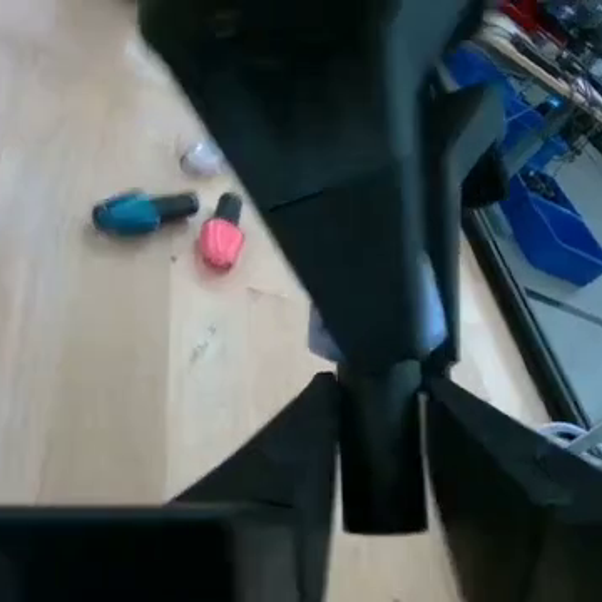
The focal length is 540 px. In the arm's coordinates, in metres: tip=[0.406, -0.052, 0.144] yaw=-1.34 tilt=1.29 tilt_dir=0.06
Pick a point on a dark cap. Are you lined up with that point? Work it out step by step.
Dark cap: pixel (383, 452)
Where the gripper would land, going straight down: (376, 397)
Error right in the image ≈ -0.001 m
Error up in the image ≈ -0.014 m
Image right, in the arm's axes = (cos(yaw), sin(yaw)) = (cos(-1.34), sin(-1.34)) = (0.229, -0.973)
Image up, in the arm's axes = (-sin(yaw), cos(yaw)) = (0.973, 0.229)
Move = error right * image right + error up * image up = -0.001 * (0.229, -0.973) + (-0.014) * (0.973, 0.229) = (-0.014, -0.002) m
New position = tip + move = (0.406, -0.052) + (-0.014, -0.002) = (0.392, -0.054) m
Distance to move = sqrt((-0.014)^2 + (-0.002)^2) = 0.014 m
Lined up (within 0.02 m)? 0.014 < 0.02, so yes
